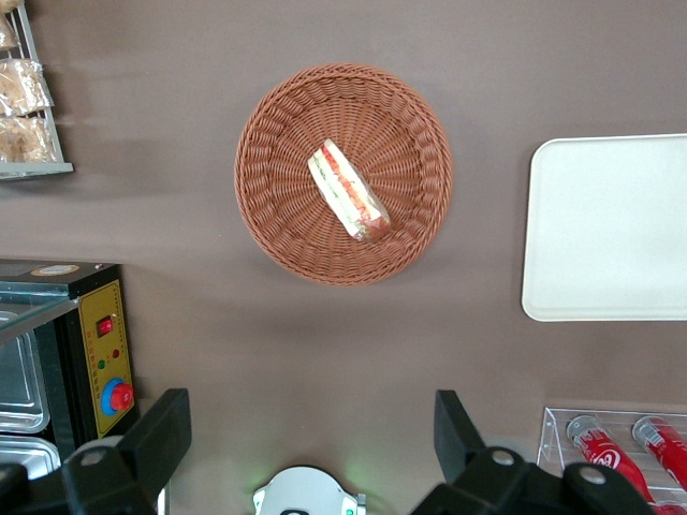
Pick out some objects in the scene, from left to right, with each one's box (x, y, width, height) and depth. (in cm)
- gray wire rack: [0, 4, 74, 176]; 62.4 cm
- packaged bread: [0, 117, 56, 46]; 59.7 cm
- metal tray: [0, 436, 60, 44]; 62.9 cm
- metal tray: [0, 311, 49, 122]; 61.3 cm
- brown wicker basket: [235, 63, 217, 222]; 57.5 cm
- packaged bread: [308, 139, 83, 102]; 52.1 cm
- white tray: [522, 134, 165, 187]; 59.2 cm
- clear plastic bin: [537, 408, 150, 99]; 68.1 cm
- red soda bottle: [567, 415, 87, 87]; 62.6 cm
- red soda bottle: [632, 416, 55, 74]; 62.6 cm

